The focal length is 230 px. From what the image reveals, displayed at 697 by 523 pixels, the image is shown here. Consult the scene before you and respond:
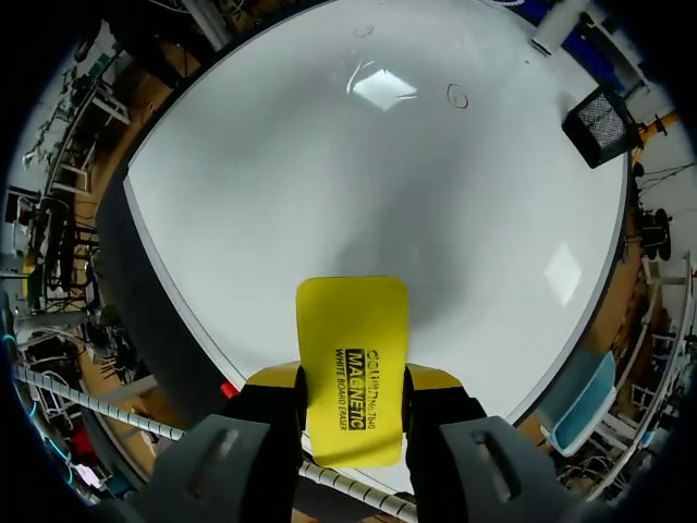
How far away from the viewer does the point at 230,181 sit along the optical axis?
0.582 feet

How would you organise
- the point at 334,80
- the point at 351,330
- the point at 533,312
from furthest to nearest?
the point at 334,80 > the point at 533,312 > the point at 351,330

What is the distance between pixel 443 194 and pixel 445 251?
0.045 metres

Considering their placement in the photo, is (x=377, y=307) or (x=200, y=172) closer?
(x=377, y=307)

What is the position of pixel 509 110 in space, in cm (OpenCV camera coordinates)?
(16.8, -16.9, 16.2)

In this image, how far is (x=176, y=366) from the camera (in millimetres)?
174

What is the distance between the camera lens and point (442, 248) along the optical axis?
0.535ft

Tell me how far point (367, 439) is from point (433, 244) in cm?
13.6

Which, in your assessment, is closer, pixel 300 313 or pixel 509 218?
pixel 300 313

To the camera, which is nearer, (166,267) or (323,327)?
(323,327)

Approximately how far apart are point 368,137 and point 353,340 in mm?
160

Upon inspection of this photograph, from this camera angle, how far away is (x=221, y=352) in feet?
0.558

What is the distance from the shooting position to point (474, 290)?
0.524 ft

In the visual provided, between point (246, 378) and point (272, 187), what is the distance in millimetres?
165

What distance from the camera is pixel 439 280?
0.162 m

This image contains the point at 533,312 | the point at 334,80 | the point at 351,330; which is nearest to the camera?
the point at 351,330

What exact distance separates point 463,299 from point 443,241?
4.7cm

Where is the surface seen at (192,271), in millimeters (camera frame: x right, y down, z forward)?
(-151, 5, 176)

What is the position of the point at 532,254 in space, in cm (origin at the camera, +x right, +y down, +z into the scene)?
(15.6, -1.1, 15.7)

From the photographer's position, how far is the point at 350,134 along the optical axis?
0.564ft

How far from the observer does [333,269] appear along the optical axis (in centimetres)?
16.7

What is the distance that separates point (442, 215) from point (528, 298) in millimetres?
107

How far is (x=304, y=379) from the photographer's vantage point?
90 millimetres
